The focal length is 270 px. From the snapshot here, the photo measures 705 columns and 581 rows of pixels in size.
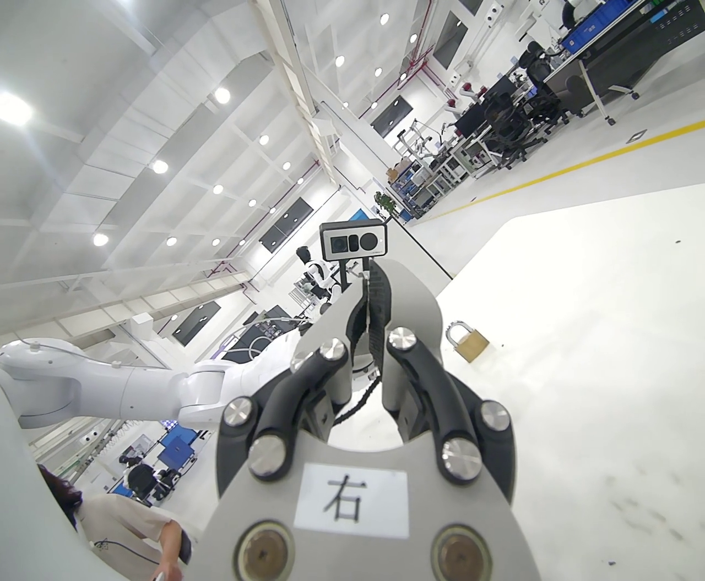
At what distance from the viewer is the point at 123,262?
4214 millimetres

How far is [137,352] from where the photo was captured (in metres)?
4.483

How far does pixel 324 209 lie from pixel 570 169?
17.443ft

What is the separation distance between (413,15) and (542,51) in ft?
11.437

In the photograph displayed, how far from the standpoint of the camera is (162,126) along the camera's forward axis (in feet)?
10.270

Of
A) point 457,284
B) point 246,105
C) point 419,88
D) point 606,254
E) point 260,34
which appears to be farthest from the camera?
point 419,88

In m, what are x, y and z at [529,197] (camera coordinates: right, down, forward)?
(1.754, -0.763, 2.659)

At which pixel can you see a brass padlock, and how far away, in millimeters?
[466,343], 389 millimeters

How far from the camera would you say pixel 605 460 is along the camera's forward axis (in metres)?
0.175

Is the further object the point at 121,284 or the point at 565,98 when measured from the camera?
the point at 121,284

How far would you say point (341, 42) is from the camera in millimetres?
4305

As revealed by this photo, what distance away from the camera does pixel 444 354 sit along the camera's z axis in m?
0.457

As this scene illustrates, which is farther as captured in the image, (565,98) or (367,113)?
(367,113)

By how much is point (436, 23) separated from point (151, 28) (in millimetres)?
6064

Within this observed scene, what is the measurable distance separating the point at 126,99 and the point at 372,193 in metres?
5.093

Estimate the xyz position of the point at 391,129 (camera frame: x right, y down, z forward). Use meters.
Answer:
(0.834, -3.541, 6.501)

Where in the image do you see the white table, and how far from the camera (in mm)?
(577, 308), 301 mm

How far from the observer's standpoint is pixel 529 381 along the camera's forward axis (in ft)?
0.932

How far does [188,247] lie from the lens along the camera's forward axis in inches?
216.71
